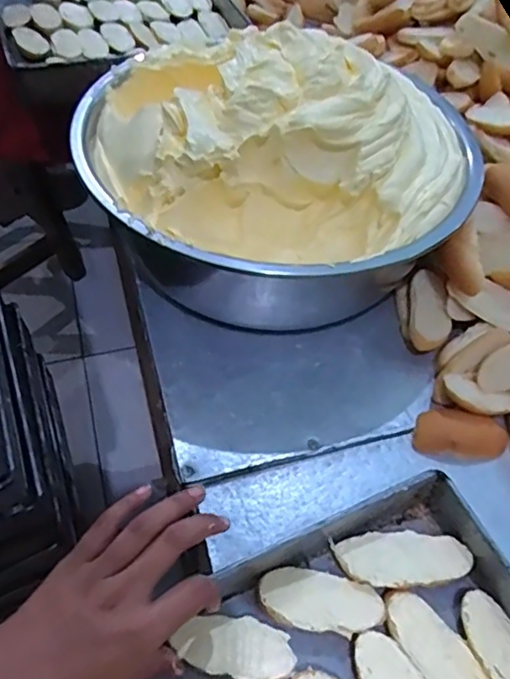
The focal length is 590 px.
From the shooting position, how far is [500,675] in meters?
0.400

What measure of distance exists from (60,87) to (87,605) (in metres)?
0.695

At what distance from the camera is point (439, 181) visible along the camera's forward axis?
0.515 meters

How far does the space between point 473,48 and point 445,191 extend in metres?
0.370

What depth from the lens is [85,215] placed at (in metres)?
1.424

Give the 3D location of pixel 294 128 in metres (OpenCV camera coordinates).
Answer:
(0.033, -0.174, 0.477)

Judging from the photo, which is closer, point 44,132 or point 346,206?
point 346,206

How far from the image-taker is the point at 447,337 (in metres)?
0.565

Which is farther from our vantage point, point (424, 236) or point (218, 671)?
point (424, 236)

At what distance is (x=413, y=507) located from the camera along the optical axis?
48.7 cm

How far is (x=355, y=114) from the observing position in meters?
0.489

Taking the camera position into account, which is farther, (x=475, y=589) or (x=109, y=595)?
(x=475, y=589)

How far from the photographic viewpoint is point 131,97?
1.986 ft

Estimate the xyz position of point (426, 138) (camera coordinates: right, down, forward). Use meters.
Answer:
(0.159, -0.187, 0.536)

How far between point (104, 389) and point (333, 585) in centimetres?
89.8

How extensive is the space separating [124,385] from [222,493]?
2.642 ft

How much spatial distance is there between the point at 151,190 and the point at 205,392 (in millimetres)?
187

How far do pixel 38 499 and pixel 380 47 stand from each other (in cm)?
74.1

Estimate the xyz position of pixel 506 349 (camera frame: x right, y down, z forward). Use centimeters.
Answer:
(22.8, 0.9, 53.1)

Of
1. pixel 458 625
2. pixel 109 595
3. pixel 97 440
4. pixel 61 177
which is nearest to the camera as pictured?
pixel 109 595

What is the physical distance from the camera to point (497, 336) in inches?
21.31

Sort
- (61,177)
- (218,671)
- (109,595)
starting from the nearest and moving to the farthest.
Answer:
(109,595)
(218,671)
(61,177)

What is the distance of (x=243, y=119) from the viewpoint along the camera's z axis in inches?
19.04
